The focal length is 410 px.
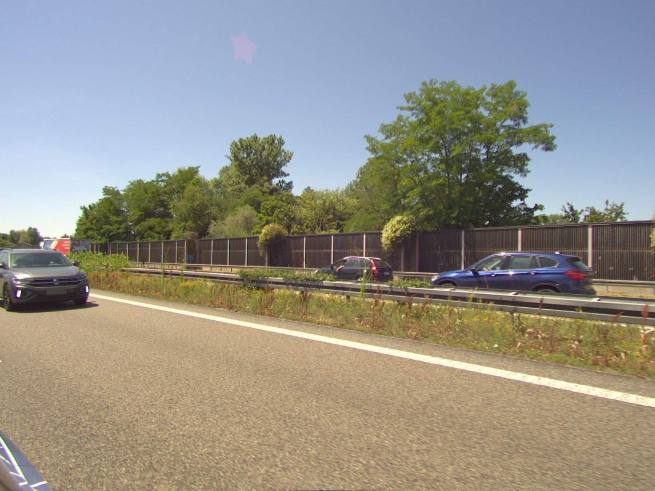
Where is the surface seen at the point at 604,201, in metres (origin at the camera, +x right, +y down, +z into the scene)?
(22.54, -3.51, 33.01)

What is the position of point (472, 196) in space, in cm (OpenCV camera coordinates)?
(1190, -390, 3347)

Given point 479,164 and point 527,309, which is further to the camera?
point 479,164

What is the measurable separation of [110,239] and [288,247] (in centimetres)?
4791

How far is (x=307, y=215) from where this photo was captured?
4713 centimetres

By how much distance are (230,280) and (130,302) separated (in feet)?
9.63

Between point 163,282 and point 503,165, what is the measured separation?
1077 inches

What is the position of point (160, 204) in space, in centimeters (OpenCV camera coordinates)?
(-2760, -660, 6755)

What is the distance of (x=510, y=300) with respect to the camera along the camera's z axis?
728 centimetres

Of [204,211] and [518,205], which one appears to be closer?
[518,205]

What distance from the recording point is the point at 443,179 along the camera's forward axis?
29.0m

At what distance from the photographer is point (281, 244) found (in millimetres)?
42550

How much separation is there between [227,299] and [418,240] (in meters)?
22.5

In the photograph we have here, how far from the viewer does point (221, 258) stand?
1933 inches

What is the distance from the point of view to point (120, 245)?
68538 millimetres

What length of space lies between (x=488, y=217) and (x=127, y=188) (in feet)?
207

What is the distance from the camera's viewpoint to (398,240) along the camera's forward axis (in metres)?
30.8

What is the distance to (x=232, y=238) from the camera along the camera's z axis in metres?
47.3

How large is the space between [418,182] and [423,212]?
5.34 m

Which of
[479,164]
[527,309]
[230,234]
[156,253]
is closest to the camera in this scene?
[527,309]

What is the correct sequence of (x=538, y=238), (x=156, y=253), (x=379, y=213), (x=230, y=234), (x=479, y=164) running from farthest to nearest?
(x=156, y=253)
(x=230, y=234)
(x=379, y=213)
(x=479, y=164)
(x=538, y=238)

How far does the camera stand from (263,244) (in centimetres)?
4204

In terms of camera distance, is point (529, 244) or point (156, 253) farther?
point (156, 253)
